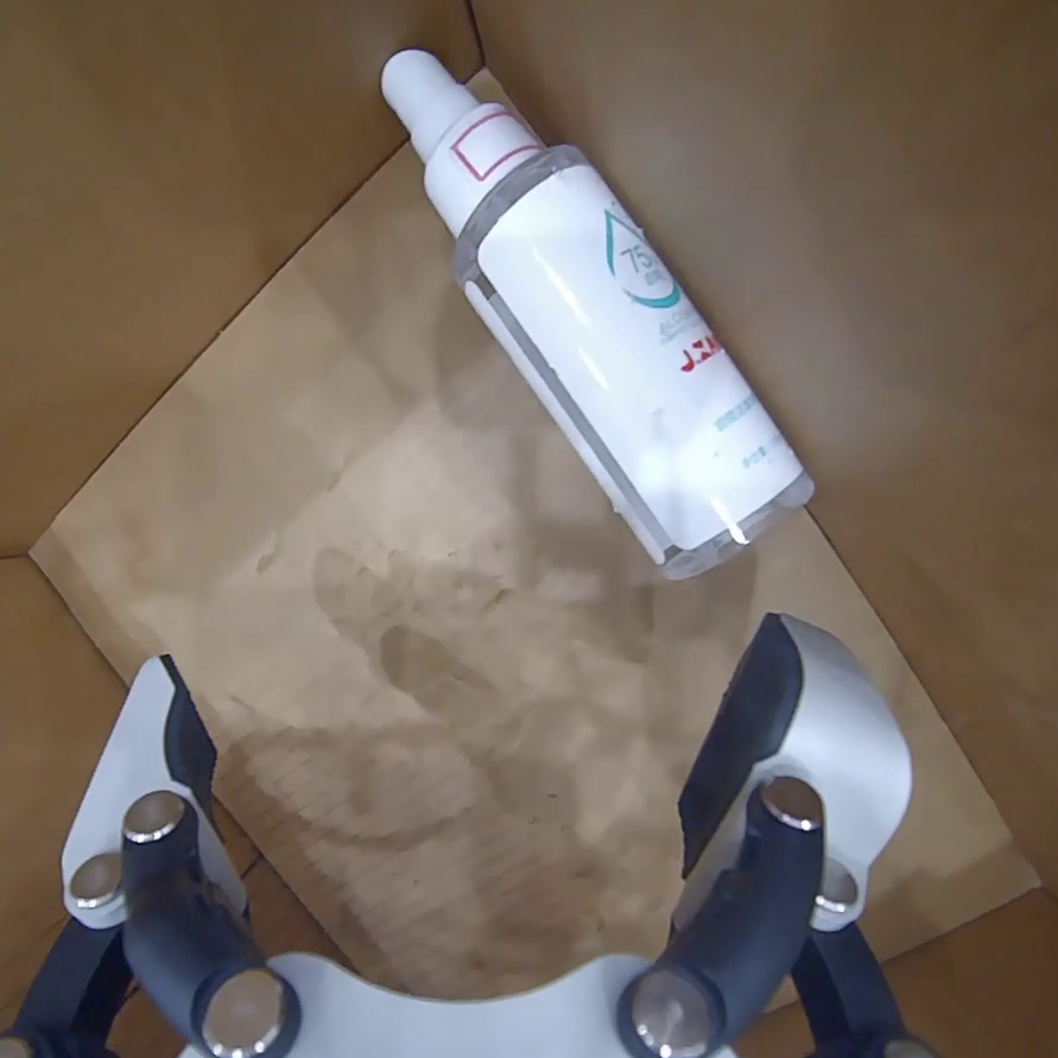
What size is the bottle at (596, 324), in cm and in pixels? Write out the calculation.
Physical size ≈ 13.8 cm
Edge pixels: (404, 51), (748, 539)
Apparent size = √((748 − 404)² + (539 − 51)²) = 597 px
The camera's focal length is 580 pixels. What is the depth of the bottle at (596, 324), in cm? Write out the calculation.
Distance from the camera = focal length × physical size / apparent size = 580 × 13.8 / 597 = 13.4 cm
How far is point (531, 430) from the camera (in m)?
0.169
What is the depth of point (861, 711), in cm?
8.3
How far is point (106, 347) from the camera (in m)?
0.150
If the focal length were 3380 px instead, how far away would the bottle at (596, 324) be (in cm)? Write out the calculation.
Distance from the camera = focal length × physical size / apparent size = 3380 × 13.8 / 597 = 78.1 cm
